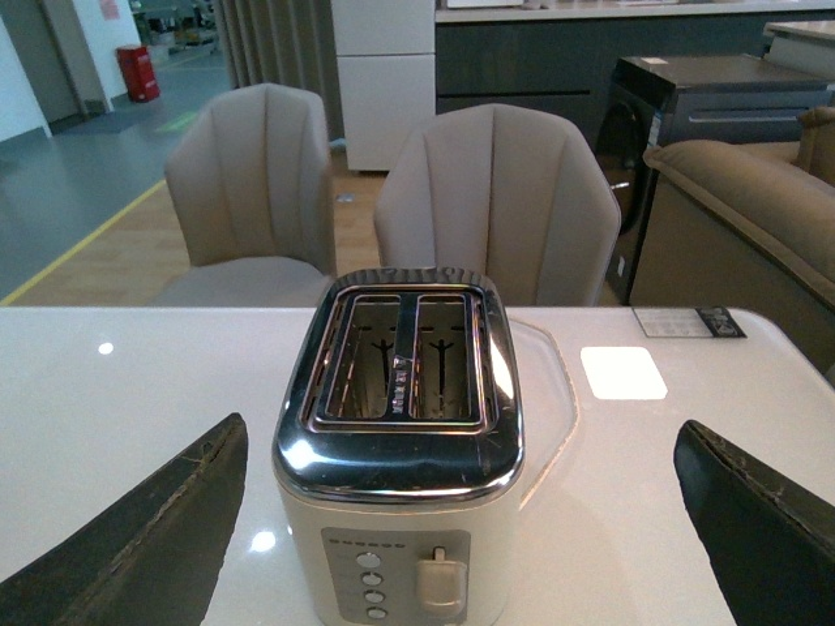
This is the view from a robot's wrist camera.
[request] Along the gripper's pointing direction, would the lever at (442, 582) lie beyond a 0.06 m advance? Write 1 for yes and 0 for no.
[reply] 1
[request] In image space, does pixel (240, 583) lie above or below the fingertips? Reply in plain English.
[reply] In the 2D image, pixel (240, 583) is below the fingertips.
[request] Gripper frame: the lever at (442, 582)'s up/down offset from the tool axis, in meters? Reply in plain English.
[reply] Shift 0.212 m down to line up.
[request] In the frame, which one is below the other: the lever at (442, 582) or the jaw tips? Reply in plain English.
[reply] The lever at (442, 582) appears below the jaw tips in the frame.
